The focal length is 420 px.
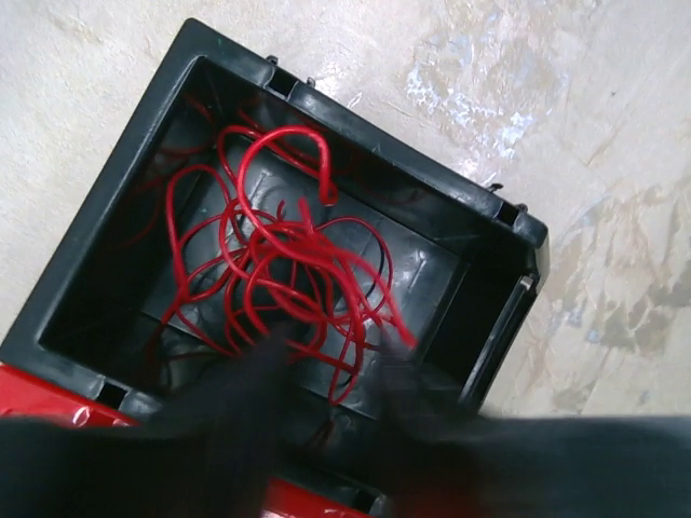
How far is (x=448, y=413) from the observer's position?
0.073 meters

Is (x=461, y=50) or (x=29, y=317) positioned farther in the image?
(x=461, y=50)

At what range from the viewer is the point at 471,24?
0.744ft

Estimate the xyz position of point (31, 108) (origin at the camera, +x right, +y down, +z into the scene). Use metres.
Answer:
(-0.148, -0.071, 0.192)

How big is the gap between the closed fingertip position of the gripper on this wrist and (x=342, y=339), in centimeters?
7.0

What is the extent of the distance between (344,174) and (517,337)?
13.9 cm

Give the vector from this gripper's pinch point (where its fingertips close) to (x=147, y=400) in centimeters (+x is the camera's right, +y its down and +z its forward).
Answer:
(-5.6, 1.9, -1.8)

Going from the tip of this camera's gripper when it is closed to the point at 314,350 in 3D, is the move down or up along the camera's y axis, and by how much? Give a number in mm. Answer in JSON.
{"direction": "down", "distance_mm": 20}

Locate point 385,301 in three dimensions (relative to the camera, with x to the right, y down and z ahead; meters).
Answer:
(0.017, 0.020, 0.220)

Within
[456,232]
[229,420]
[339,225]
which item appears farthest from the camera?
[339,225]

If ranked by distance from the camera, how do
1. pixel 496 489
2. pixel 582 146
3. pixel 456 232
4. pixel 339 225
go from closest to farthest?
pixel 496 489 → pixel 456 232 → pixel 339 225 → pixel 582 146

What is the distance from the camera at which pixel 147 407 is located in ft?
0.427

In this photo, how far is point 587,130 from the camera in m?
0.241

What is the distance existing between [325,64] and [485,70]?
88 mm

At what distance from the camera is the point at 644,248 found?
9.86 inches

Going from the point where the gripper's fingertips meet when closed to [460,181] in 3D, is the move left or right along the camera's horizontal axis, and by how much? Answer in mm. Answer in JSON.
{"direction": "right", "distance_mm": 46}

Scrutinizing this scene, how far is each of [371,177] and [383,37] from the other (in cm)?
10.0

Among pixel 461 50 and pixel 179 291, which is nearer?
pixel 179 291

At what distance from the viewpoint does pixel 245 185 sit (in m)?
0.207

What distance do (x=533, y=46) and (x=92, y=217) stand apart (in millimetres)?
236

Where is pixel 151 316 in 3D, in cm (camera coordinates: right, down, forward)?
(-9.6, 2.6, 20.0)

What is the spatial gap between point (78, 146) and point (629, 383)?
0.328m

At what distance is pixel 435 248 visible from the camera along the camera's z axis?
0.225m

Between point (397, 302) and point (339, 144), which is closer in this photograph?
point (339, 144)

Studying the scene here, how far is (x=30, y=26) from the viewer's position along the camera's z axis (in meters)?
0.191

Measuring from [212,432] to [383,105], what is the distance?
0.192 metres

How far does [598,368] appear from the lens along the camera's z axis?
24.8cm
